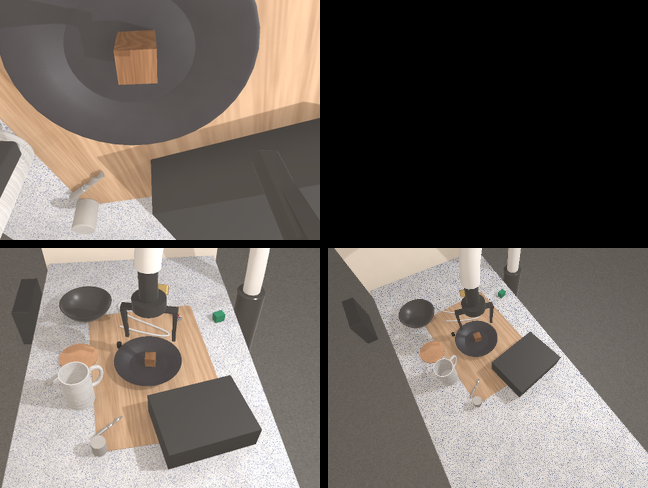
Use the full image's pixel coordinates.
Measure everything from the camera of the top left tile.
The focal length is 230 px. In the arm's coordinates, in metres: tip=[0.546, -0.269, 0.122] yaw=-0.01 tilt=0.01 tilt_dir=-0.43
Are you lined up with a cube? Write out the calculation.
Cube: at (136, 57)
Where the gripper would land: (138, 69)
Error right in the image ~ -0.002 m
Error up in the image ~ 0.009 m
Image right, in the arm's axes = (cos(yaw), sin(yaw)) = (cos(-0.01), sin(-0.01)) = (1.000, -0.010)
Image up, in the arm's axes = (-sin(yaw), cos(yaw)) = (0.010, 1.000)
Move = error right * image right + error up * image up = -0.002 * (1.000, -0.010) + 0.009 * (0.010, 1.000) = (-0.002, 0.009) m
Target = tip + move = (0.546, -0.269) + (-0.002, 0.009) = (0.544, -0.260) m
Distance to move = sqrt((-0.002)**2 + 0.009**2) = 0.009 m
Lined up (within 0.02 m)? 0.009 < 0.02, so yes
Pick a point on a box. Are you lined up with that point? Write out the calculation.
Box: at (233, 192)
Where the gripper would land: (138, 69)
Error right in the image ~ 0.087 m
Error up in the image ~ -0.112 m
Image right, in the arm's axes = (cos(yaw), sin(yaw)) = (cos(-0.01), sin(-0.01)) = (1.000, -0.010)
Image up, in the arm's axes = (-sin(yaw), cos(yaw)) = (0.010, 1.000)
Move = error right * image right + error up * image up = 0.087 * (1.000, -0.010) + (-0.112) * (0.010, 1.000) = (0.086, -0.113) m
Target = tip + move = (0.546, -0.269) + (0.086, -0.113) = (0.632, -0.382) m
Distance to move = sqrt(0.086**2 + (-0.113)**2) = 0.142 m
Lined up (within 0.02 m)? 0.142 >= 0.02, so no
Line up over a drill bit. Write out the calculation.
Drill bit: at (86, 186)
Where the gripper would land: (138, 69)
Error right in the image ~ -0.063 m
Error up in the image ~ -0.203 m
Image right, in the arm's axes = (cos(yaw), sin(yaw)) = (cos(-0.01), sin(-0.01)) = (1.000, -0.010)
Image up, in the arm's axes = (-sin(yaw), cos(yaw)) = (0.010, 1.000)
Move = error right * image right + error up * image up = -0.063 * (1.000, -0.010) + (-0.203) * (0.010, 1.000) = (-0.065, -0.202) m
Target = tip + move = (0.546, -0.269) + (-0.065, -0.202) = (0.481, -0.471) m
Distance to move = sqrt((-0.065)**2 + (-0.202)**2) = 0.212 m
Already lined up (within 0.02 m)? 0.212 >= 0.02, so no
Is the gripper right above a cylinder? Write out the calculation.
Cylinder: at (85, 216)
Where the gripper would land: (138, 69)
Error right in the image ~ -0.066 m
Error up in the image ~ -0.246 m
Image right, in the arm's axes = (cos(yaw), sin(yaw)) = (cos(-0.01), sin(-0.01)) = (1.000, -0.010)
Image up, in the arm's axes = (-sin(yaw), cos(yaw)) = (0.010, 1.000)
Move = error right * image right + error up * image up = -0.066 * (1.000, -0.010) + (-0.246) * (0.010, 1.000) = (-0.068, -0.245) m
Target = tip + move = (0.546, -0.269) + (-0.068, -0.245) = (0.478, -0.514) m
Distance to move = sqrt((-0.068)**2 + (-0.245)**2) = 0.254 m
Lined up (within 0.02 m)? 0.254 >= 0.02, so no
